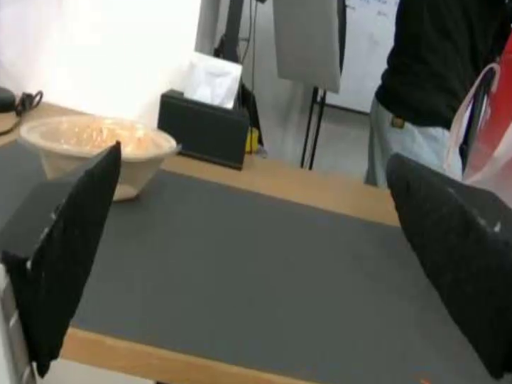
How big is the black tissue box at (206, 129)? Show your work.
Actual span ≈ 19.3 cm
Edge pixels: (158, 116), (246, 141)
Span in pixels = sqrt((246 - 158)^2 + (141 - 116)^2) = 91 px
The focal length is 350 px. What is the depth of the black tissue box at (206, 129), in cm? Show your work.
Distance from the camera = focal length * actual span / span in pixels = 350 * 19.3 / 91 = 74.2 cm
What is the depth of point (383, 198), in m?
0.812
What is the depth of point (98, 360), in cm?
28.4
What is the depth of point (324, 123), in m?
3.001
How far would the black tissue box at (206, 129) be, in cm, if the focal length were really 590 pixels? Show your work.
Distance from the camera = focal length * actual span / span in pixels = 590 * 19.3 / 91 = 125.1 cm
